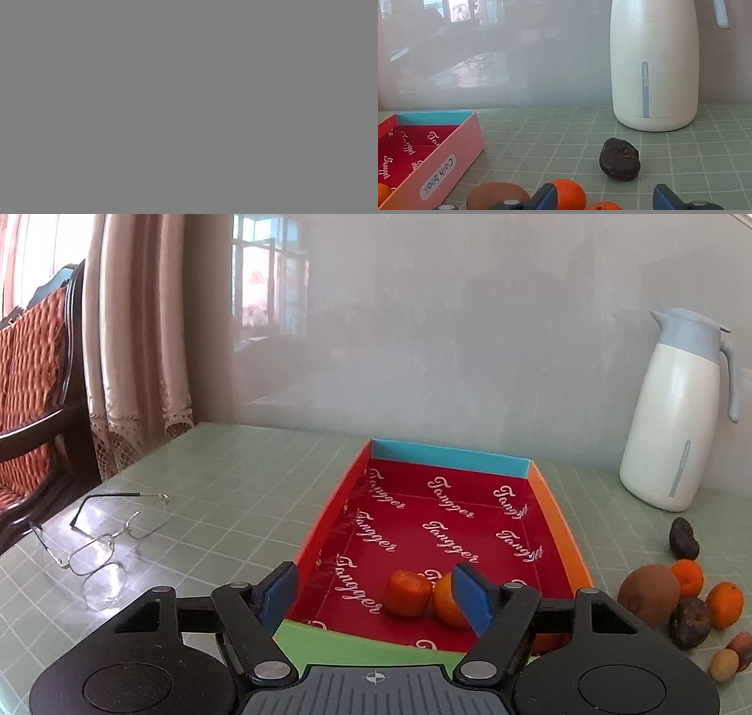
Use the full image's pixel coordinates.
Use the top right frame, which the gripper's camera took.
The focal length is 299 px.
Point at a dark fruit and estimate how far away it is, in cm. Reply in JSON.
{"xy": [619, 159], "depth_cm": 31.7}
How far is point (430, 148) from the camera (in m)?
0.401
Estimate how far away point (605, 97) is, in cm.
54.7
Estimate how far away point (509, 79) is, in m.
0.561
